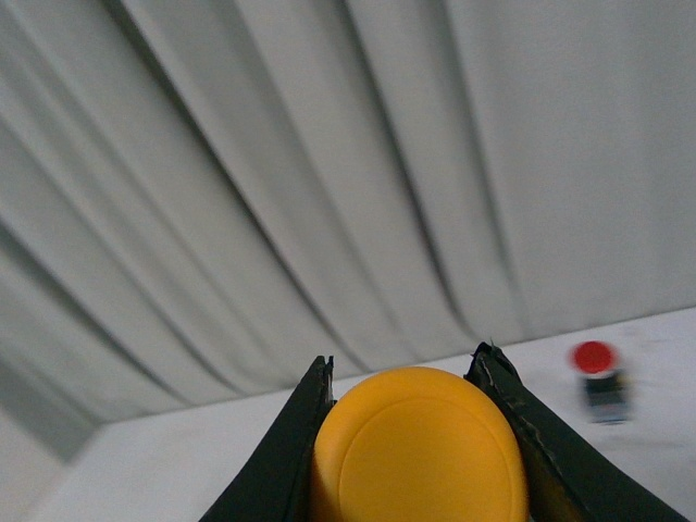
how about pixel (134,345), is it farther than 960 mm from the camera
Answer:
No
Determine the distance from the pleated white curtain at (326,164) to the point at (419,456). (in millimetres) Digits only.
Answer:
363
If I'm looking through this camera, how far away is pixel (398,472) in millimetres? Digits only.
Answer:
71
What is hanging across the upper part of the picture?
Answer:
It is a pale grey curtain with long folds.
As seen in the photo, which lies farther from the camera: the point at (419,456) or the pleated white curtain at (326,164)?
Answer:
pleated white curtain
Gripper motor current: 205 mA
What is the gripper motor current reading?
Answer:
The gripper motor current is 205 mA.
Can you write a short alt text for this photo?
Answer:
A round orange object held between two dark gripper fingers, with a white surface and a pale curtain behind.
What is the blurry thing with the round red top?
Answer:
It looks like a small container or bottle with a red cap and a dark lower part, but it is too blurry to be sure.
